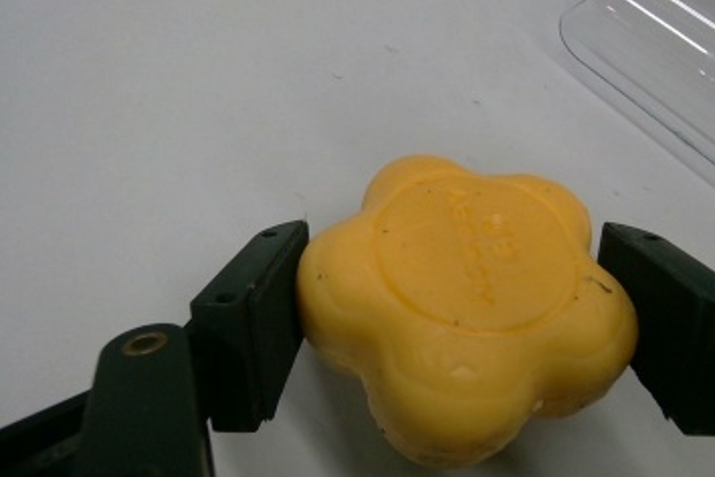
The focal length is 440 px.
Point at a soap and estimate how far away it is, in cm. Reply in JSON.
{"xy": [463, 300], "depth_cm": 7.0}
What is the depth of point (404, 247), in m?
0.074
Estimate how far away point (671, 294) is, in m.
0.073
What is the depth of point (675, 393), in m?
0.072
